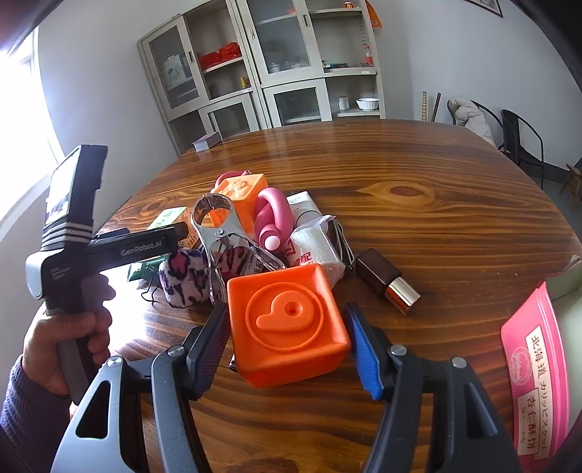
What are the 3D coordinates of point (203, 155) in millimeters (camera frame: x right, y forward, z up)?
(-232, 565, 269)

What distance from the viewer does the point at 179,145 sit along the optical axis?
4.994 feet

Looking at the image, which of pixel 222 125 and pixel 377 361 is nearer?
pixel 377 361

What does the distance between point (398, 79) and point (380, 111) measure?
1.558 feet

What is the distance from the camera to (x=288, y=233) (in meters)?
0.168

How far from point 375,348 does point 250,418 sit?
9.1cm

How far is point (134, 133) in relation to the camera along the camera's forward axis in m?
1.107

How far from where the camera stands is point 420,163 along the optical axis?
11.24 inches

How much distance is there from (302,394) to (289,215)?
0.128 metres

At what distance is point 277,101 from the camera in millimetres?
1254

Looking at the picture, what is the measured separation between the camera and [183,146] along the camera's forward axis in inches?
61.32

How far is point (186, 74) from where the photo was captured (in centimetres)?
112.2

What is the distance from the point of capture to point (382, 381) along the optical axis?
0.063 meters

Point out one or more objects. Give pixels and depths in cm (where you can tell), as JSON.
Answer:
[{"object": "pink printed box", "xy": [535, 382]}, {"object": "white packet", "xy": [316, 247], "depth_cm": 15.0}, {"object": "brown bottle", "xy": [386, 279], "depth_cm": 14.1}, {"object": "wooden table", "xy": [437, 203], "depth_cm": 21.2}, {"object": "orange cube", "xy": [287, 320], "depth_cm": 9.6}, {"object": "metal clamp", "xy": [222, 226], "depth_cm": 16.9}]

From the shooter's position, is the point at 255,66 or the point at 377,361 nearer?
the point at 377,361

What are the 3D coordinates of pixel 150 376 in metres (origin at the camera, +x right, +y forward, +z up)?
(-0.050, 0.062, -0.046)

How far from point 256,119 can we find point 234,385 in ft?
5.135
